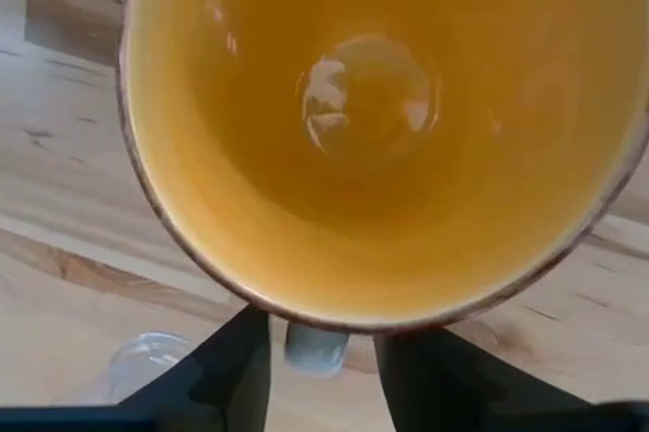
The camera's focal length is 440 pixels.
how much distance between gripper fingers and the mug
Round it.
roughly 3 in
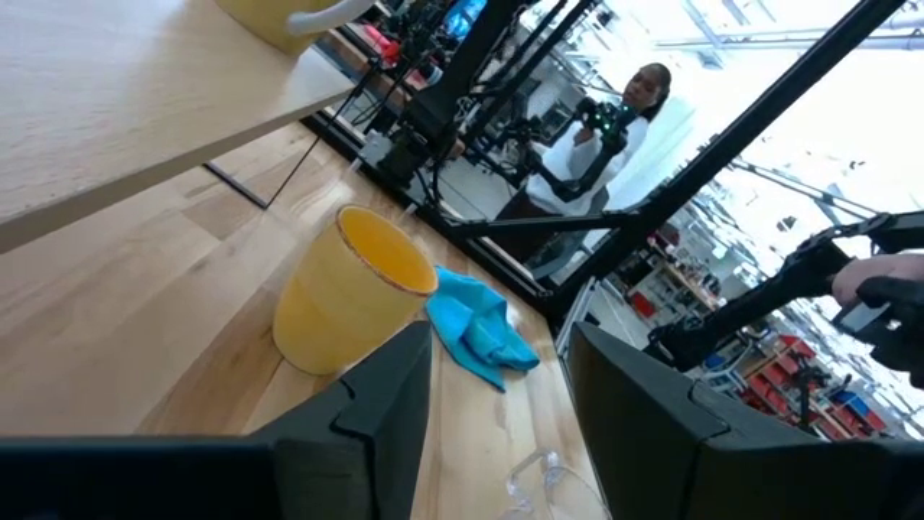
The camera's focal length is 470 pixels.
how much distance between gripper fingers and the yellow mug near (361,286)
Round it.
roughly 8 in
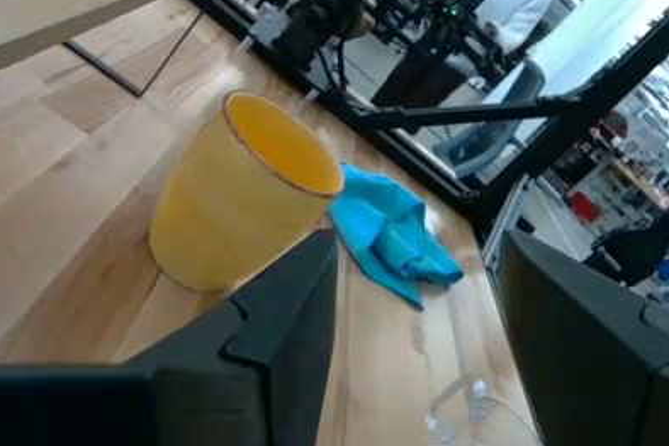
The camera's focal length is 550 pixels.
how much distance between gripper fingers and the yellow mug near (255,183)
Round it.
roughly 8 in
